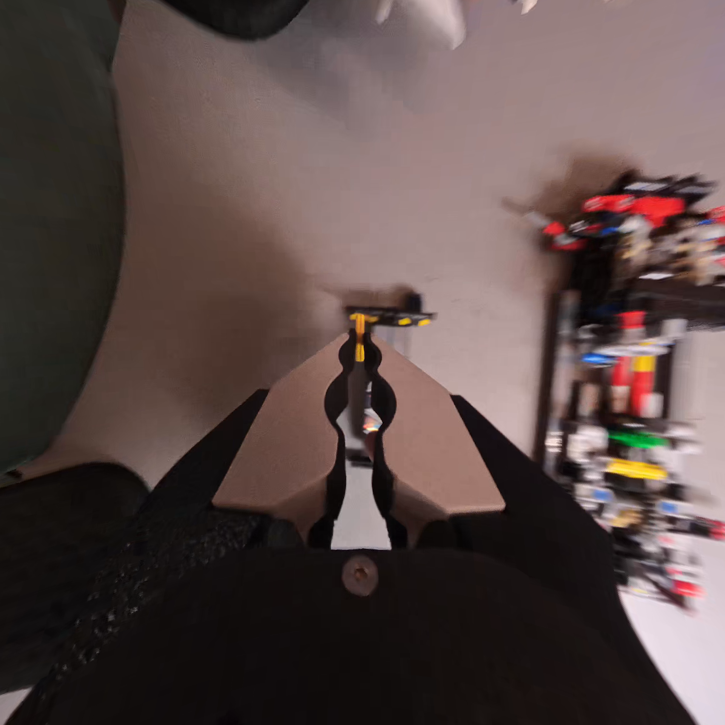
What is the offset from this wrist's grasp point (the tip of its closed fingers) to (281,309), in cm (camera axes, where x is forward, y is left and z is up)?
(6.0, 5.7, 2.3)

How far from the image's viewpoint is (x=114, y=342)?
0.223 meters

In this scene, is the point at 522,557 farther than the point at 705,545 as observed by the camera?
No

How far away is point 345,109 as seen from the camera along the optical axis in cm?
21.9

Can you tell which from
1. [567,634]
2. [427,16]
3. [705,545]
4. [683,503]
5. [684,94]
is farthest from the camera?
[684,94]

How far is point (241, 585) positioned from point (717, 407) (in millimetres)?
266

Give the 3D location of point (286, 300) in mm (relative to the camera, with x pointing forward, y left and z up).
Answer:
(213, 54, 43)

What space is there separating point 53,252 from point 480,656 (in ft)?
0.941

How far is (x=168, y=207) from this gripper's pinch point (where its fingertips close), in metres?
0.192

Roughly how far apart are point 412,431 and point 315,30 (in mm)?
306

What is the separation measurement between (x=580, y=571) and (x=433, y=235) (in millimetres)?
196

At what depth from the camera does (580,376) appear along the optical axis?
0.188 metres

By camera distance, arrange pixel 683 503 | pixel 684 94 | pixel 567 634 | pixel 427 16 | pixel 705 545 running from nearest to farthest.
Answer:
pixel 567 634 → pixel 427 16 → pixel 683 503 → pixel 705 545 → pixel 684 94

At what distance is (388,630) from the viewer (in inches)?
1.72

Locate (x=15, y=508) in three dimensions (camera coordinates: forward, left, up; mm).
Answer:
(199, 227, -96)

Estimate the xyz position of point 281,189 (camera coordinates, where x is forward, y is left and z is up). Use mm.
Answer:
(220, 58, 125)

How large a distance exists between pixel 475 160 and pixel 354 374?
168 mm

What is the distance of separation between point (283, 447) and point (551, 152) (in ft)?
0.825

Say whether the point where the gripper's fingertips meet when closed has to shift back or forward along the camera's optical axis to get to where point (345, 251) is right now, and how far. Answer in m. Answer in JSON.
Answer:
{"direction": "forward", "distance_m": 0.059}

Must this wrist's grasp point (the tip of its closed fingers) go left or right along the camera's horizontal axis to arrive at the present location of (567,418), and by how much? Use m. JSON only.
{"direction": "right", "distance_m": 0.122}

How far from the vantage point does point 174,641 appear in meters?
0.043

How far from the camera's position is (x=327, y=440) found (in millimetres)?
79

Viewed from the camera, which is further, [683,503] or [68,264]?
[68,264]

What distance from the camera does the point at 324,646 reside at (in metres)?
0.042

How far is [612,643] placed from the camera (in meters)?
0.046

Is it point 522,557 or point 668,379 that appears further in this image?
point 668,379

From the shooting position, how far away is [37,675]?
189 mm
